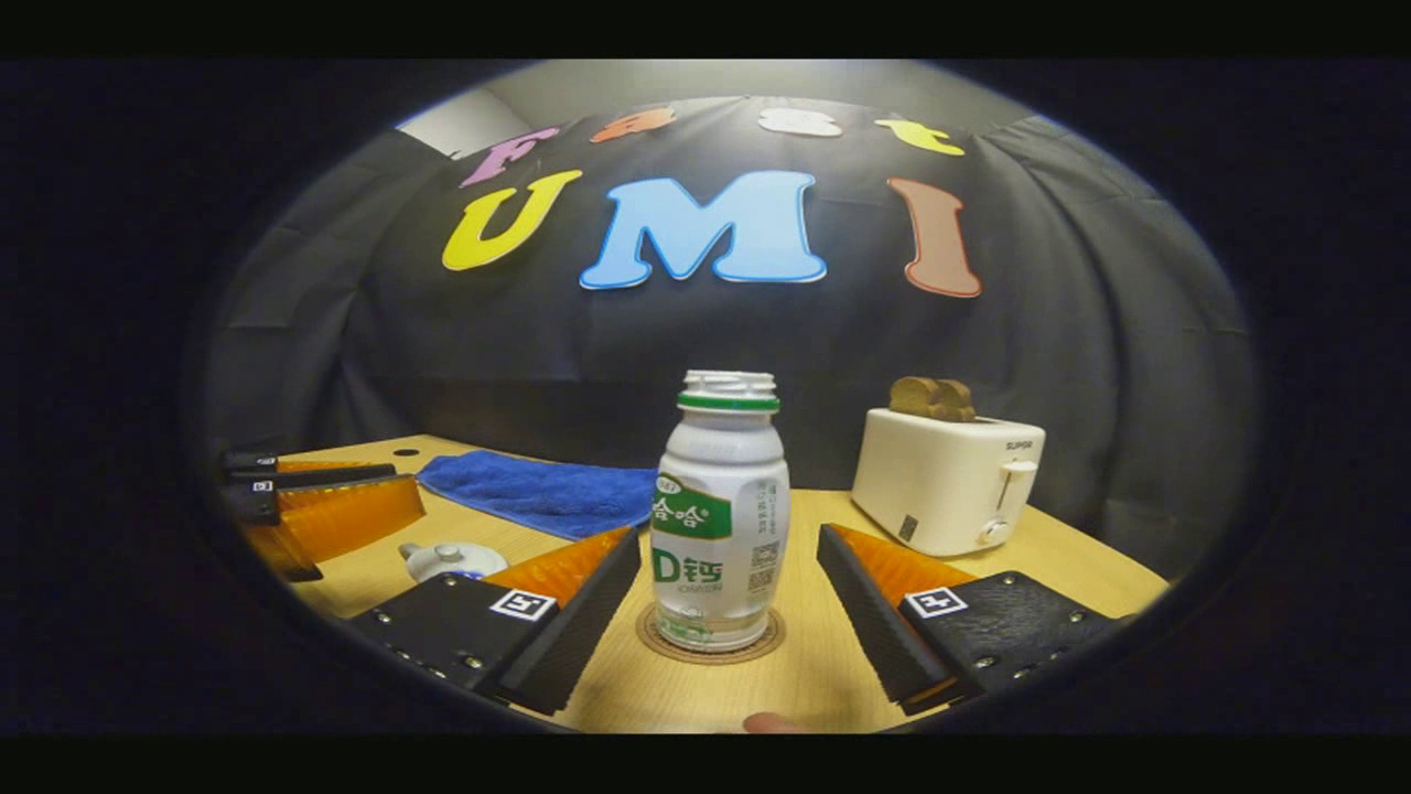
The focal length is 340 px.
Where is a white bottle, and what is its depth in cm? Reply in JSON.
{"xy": [722, 478], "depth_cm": 12.4}
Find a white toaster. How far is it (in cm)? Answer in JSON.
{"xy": [943, 483], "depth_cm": 23.1}
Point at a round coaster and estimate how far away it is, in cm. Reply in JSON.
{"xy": [648, 635], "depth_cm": 16.3}
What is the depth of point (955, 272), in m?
0.341
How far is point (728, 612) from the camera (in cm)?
13.8
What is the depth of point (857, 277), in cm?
38.2
